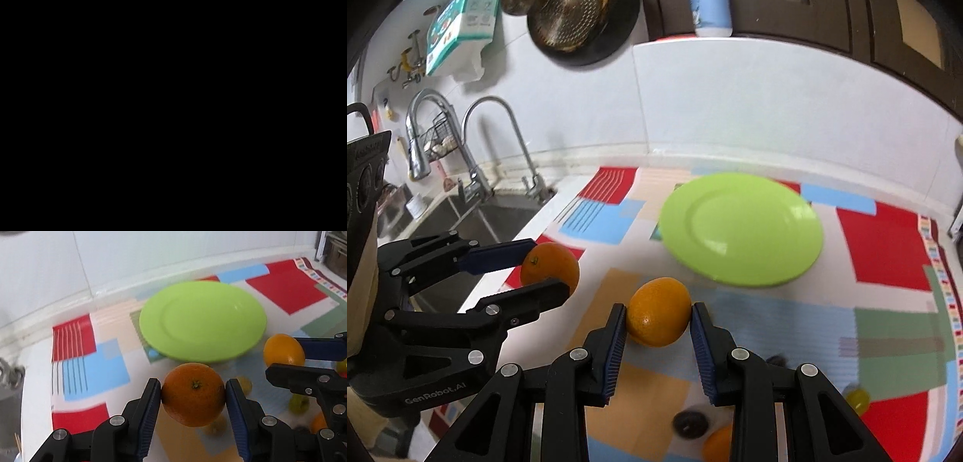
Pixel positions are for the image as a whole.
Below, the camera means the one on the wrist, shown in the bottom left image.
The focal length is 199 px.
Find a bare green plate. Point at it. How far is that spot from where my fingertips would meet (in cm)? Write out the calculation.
Where the fingertips would meet: pixel (192, 384), depth ≈ 13.1 cm
Bare green plate: pixel (202, 323), depth ≈ 34.0 cm
Ahead = object depth - fingertip depth = 34.0 - 13.1 = 20.9 cm
Right of the fingertips ≈ 1.7 cm
Down from the fingertips ≈ -5.2 cm
Total distance = √(ahead² + right² + down²) = √(20.9² + 1.7² + (-5.2)²) = 21.6 cm
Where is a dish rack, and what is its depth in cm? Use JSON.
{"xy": [322, 241], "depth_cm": 51.4}
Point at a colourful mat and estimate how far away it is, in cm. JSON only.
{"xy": [105, 369], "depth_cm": 27.8}
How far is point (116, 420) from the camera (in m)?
0.074
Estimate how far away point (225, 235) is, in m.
0.410
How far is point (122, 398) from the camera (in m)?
0.242
